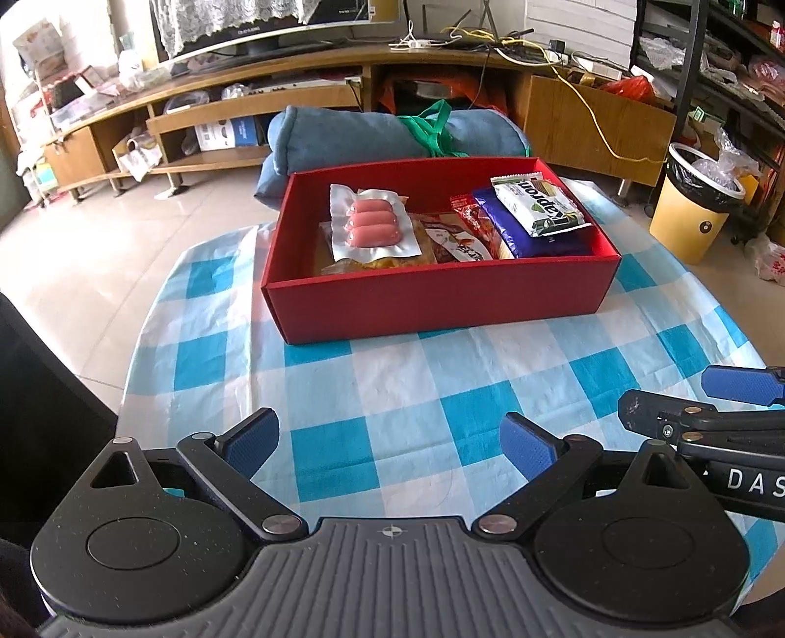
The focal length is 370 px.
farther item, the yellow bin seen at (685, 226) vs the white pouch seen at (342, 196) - the yellow bin
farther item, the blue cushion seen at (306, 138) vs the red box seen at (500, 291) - the blue cushion
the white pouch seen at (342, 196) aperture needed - 6.8cm
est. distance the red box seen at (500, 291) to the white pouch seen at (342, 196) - 15.8cm
